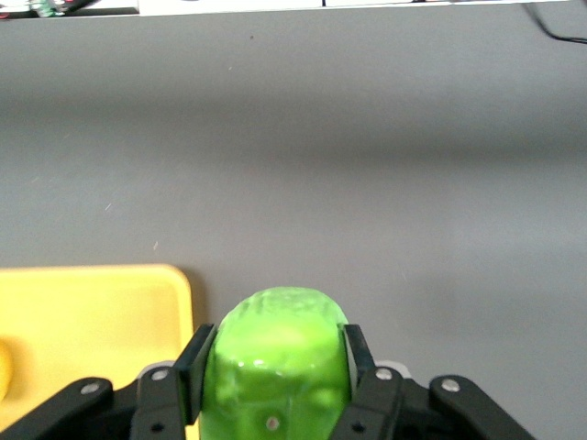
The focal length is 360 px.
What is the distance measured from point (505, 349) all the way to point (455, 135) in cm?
28.6

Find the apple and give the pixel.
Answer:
[275,354]

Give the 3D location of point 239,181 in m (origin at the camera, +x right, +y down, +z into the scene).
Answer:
(-0.071, -0.050, 0.453)

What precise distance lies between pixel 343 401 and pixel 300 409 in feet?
0.053

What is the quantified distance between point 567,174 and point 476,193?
0.116 m

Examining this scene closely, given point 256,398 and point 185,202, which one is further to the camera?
point 185,202

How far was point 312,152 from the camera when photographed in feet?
1.473

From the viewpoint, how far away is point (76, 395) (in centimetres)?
10.3

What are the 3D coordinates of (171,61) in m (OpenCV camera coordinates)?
(-0.157, -0.203, 0.447)

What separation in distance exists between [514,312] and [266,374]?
45.4 cm

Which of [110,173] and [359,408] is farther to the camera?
[110,173]

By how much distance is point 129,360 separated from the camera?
1.552 ft

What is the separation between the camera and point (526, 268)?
0.452m

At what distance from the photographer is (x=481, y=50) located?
43.6cm

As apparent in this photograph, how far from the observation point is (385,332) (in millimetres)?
462

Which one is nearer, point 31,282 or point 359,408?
point 359,408

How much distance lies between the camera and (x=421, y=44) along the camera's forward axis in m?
0.438

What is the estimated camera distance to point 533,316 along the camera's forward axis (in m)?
0.456
